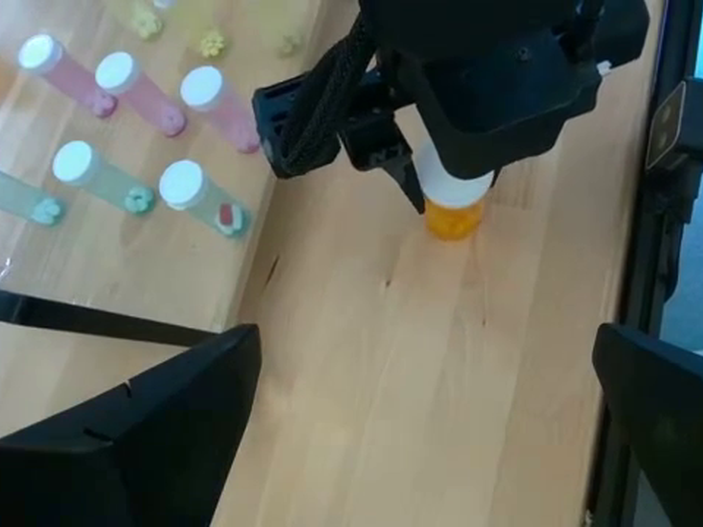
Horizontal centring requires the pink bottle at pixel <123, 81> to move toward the right.
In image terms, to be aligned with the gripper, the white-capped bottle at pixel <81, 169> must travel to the right.
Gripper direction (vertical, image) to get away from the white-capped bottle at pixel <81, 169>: down.
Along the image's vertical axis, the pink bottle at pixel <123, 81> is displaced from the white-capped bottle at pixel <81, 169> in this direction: up.
